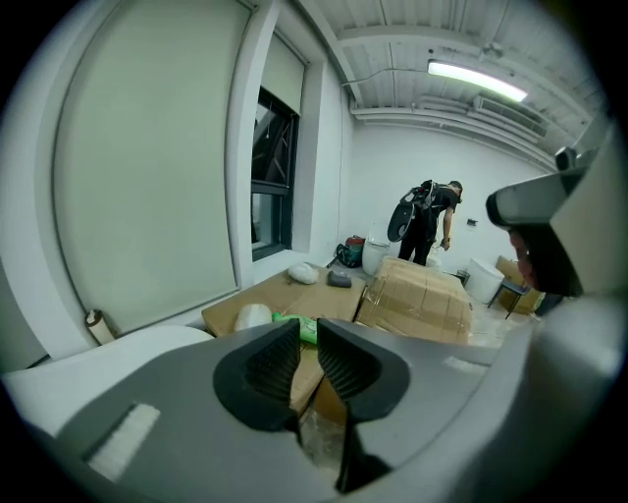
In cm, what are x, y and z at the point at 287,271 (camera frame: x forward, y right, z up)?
(90.6, -14.2, -13.9)

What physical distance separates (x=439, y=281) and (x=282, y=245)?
1446mm

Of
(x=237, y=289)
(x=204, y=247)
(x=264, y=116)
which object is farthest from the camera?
(x=264, y=116)

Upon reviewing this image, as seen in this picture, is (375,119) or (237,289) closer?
(237,289)

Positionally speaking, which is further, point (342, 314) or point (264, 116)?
point (264, 116)

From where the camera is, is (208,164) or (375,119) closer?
(208,164)

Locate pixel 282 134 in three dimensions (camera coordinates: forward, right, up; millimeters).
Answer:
(1296, -286, 1195)

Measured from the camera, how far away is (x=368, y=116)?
1.847m

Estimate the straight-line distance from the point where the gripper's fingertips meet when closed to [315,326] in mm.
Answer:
421

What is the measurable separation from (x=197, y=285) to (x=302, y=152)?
1427 mm

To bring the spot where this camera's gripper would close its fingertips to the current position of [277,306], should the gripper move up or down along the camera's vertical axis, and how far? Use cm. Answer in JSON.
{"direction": "down", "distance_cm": 19.3}

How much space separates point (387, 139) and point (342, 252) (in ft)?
7.200

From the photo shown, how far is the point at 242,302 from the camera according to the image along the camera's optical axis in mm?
602

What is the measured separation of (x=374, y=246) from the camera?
2193 millimetres

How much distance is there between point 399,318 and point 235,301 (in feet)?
2.507

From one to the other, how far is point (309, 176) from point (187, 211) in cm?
109.1

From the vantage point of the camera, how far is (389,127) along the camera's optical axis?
6.488 feet

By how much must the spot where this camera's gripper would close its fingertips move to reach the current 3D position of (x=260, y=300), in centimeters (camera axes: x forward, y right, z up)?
(52.4, -23.1, -17.7)

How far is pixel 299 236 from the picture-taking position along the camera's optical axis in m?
1.575

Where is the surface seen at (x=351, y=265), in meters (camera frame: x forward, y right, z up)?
(2.438, 0.708, -0.277)

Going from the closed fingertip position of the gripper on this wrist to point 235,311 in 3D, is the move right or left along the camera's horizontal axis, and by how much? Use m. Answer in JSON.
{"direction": "left", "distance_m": 0.309}

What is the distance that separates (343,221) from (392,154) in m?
1.474

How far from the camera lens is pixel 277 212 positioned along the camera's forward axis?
5.252ft

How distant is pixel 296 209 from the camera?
4.932ft

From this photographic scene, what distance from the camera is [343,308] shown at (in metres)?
0.628

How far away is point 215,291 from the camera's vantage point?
0.799 m

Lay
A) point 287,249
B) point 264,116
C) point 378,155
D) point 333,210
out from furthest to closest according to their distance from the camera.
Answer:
point 378,155
point 333,210
point 287,249
point 264,116
